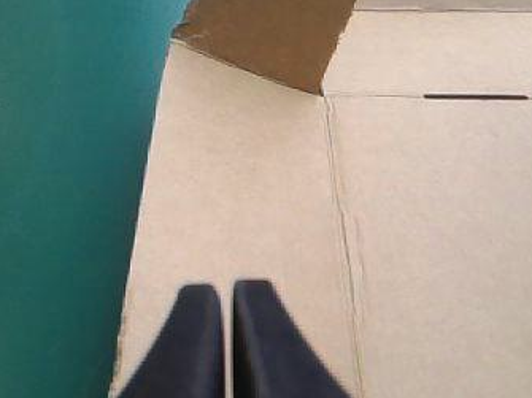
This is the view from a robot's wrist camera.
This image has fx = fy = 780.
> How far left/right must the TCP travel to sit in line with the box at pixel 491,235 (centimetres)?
13.4 centimetres right
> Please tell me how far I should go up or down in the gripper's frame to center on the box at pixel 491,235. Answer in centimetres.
11.2 centimetres down
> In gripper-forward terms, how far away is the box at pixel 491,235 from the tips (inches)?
9.5 inches
